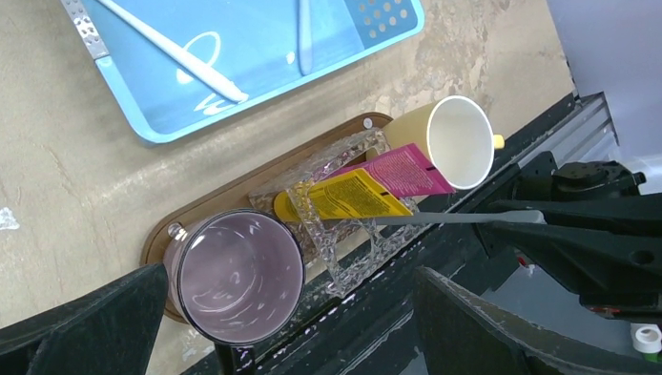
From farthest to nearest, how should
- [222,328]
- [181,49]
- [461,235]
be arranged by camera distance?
[461,235]
[181,49]
[222,328]

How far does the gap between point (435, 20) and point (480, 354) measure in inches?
20.69

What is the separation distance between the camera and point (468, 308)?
0.101 m

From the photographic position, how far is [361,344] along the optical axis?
43.8 cm

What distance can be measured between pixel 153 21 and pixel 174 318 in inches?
10.02

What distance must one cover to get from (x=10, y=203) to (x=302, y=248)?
22.2 centimetres

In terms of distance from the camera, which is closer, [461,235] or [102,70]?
[102,70]

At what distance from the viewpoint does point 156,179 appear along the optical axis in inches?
13.69

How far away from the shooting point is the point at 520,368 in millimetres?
75

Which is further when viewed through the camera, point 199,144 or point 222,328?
point 199,144

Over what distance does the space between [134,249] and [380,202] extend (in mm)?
212

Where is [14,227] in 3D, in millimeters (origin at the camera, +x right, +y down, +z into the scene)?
(-237, 30, 291)

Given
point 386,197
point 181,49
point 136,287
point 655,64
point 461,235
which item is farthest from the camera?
point 655,64

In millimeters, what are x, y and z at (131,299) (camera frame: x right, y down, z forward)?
(-57, 32, 113)

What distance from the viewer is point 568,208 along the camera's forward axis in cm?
25.2

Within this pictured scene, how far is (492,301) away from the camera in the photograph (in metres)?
0.549

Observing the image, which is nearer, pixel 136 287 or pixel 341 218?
pixel 136 287

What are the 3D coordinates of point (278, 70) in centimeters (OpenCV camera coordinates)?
(-5.4, -11.7, 41.5)

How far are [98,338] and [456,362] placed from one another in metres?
0.089

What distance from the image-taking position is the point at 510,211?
0.269m

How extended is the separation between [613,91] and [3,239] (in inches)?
33.70

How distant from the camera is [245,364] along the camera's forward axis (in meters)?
0.270

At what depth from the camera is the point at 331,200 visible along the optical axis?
0.937 feet
